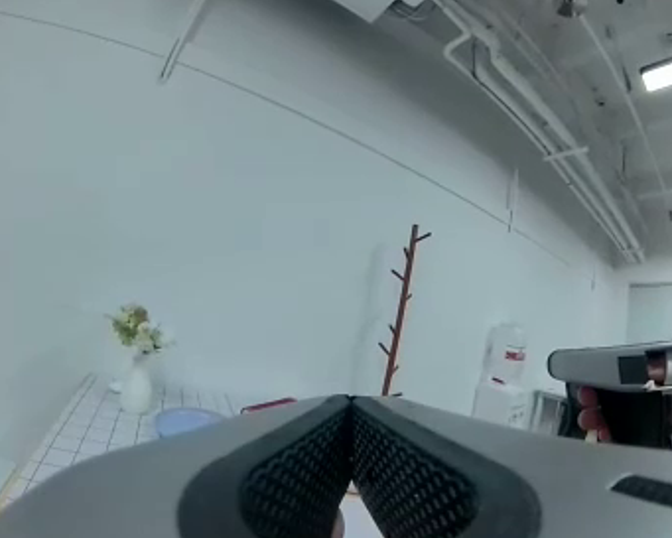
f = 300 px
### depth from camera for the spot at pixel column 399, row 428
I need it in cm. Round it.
8

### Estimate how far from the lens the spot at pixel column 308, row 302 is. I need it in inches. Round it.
55

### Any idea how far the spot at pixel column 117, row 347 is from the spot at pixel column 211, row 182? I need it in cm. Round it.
78

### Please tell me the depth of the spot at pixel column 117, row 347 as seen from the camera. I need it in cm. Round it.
101

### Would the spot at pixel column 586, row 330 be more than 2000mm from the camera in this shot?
yes

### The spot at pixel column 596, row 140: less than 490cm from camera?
yes

